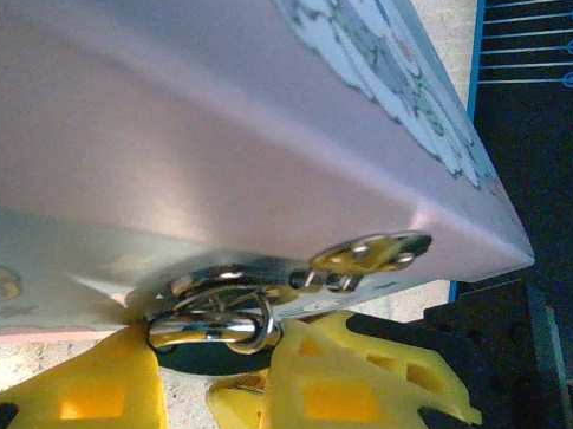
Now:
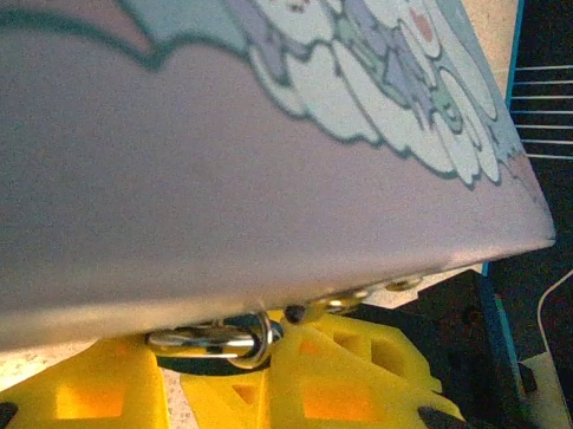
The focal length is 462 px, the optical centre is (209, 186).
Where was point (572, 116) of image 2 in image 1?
[545, 37]
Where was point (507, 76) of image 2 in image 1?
[477, 0]
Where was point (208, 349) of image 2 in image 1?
moved
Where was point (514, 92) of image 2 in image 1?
[486, 17]
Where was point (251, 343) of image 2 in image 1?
moved
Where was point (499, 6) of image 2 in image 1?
out of view
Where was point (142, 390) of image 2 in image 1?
on the gripper
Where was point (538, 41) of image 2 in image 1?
out of view
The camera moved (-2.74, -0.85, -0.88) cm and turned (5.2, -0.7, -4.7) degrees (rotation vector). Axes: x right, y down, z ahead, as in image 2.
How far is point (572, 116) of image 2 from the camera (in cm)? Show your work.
Same point in image 1: (545, 37)
Lens distortion: too large to triangulate
Depth ≈ 55.8 cm
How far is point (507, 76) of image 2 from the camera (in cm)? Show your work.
Same point in image 1: (477, 0)
Lens distortion: small
Corrected for the turn = (477, 0) rotated by (-5.2, 0.7, 4.7) degrees = (489, 68)
Disparity in x = 489 − 507 = -18 px
Pixels from centre = 489 − 209 = 280 px
Depth = (focal length × move right − pixels from centre × move ahead) / disparity = (462 × (-2.74) − 280 × (-0.88)) / (-18) = (-1265.88 − (-246.4)) / (-18) = -1019.48 / (-18) = 56.6 cm
